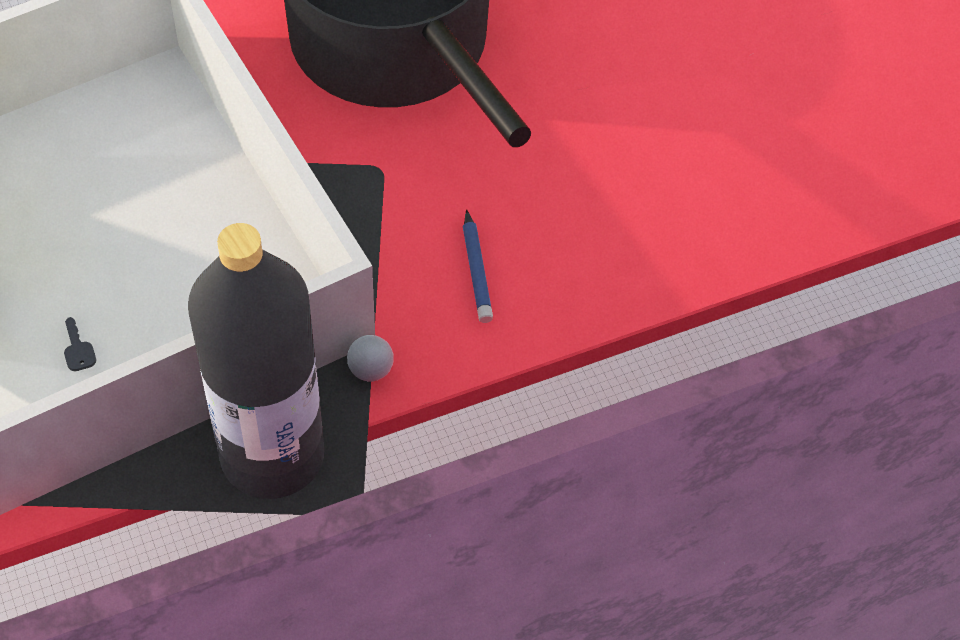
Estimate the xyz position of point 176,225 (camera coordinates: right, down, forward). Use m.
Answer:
(-0.275, -0.086, 1.592)

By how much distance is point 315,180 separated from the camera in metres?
1.478

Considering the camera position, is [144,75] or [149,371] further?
[144,75]

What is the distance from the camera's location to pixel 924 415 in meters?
1.285

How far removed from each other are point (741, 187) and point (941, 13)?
0.311m

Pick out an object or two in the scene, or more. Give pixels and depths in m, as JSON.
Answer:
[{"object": "marker", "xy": [477, 270], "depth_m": 1.563}, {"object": "key", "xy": [78, 349], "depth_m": 1.515}]

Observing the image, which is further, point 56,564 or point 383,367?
point 56,564

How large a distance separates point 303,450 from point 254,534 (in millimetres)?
355

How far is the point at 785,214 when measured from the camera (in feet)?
5.316

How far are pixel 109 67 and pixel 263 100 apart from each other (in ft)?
0.768

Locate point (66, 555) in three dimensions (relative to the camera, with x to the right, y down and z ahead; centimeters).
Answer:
(-55.9, 31.9, 237.5)

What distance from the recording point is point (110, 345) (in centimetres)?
152.2

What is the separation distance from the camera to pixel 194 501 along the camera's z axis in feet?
4.750

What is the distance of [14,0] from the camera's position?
9.514 feet

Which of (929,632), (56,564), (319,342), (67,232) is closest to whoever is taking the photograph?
(319,342)

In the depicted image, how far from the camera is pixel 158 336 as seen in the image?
1528mm

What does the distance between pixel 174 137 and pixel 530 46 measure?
0.358 m

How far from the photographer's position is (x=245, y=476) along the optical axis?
4.672ft
